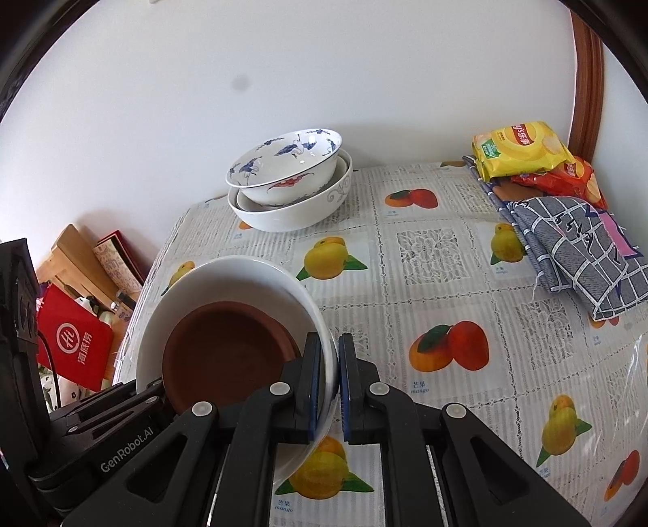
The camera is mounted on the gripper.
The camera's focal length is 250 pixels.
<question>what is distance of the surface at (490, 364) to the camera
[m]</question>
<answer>0.196 m</answer>
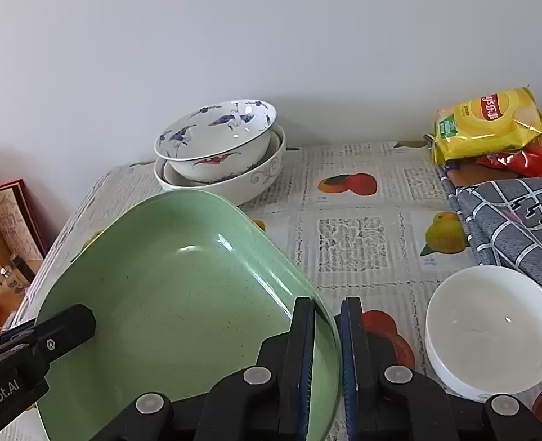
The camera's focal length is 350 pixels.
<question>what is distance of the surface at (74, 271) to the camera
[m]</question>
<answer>0.151 m</answer>
